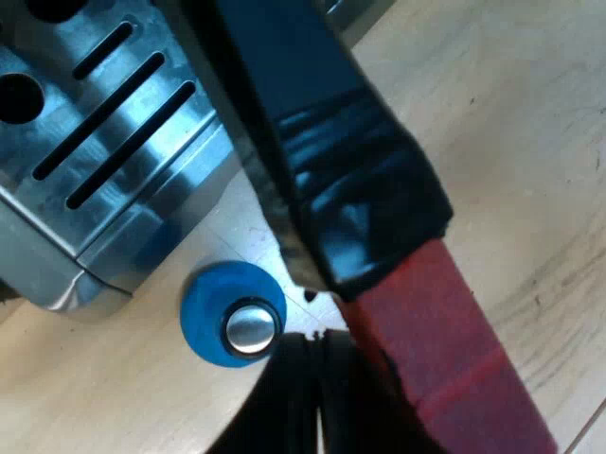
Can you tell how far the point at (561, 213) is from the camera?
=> 32.1 centimeters
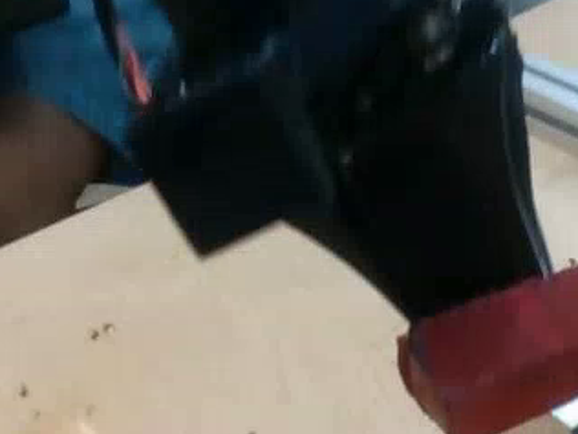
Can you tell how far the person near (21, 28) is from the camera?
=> 101.9 centimeters
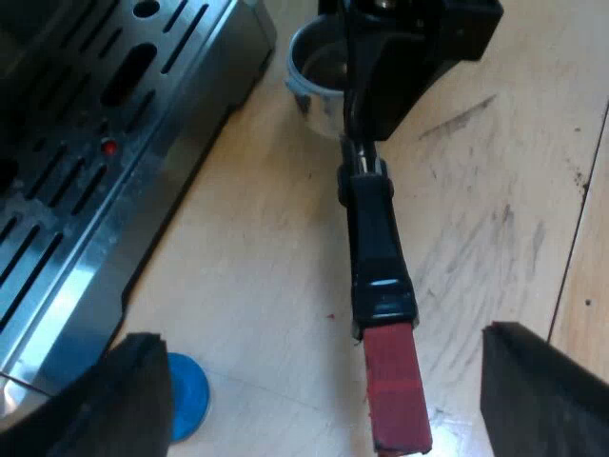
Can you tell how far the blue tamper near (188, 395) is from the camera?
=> 31.7 centimeters
